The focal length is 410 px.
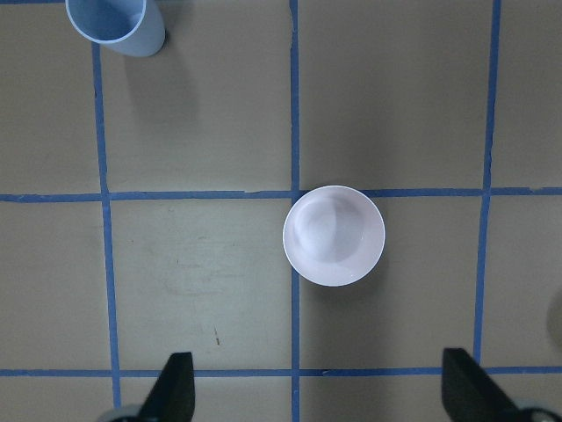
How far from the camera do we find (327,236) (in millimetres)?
516

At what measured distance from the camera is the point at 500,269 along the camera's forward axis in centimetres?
52.2

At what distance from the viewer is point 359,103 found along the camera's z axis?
49.8cm

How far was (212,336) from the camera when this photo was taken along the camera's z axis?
0.535 m

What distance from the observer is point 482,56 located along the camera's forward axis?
490 mm

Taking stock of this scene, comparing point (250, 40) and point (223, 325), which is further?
point (223, 325)

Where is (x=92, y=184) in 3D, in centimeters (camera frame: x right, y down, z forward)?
(-23.9, -3.6, 51.1)

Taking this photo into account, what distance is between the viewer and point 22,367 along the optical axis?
54.1 centimetres

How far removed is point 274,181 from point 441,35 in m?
0.266

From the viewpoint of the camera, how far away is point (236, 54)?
1.613ft

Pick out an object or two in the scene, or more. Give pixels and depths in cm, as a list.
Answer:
- pale pink bowl [334,236]: 51.6 cm

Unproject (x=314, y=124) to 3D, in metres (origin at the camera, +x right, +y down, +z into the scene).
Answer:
(0.039, -0.109, 0.501)

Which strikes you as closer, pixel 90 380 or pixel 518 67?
pixel 518 67

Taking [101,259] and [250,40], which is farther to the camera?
[101,259]

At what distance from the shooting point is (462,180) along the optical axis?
1.668 feet

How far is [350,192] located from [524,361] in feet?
1.087

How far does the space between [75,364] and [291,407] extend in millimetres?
294

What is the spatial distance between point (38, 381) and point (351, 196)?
18.94 inches
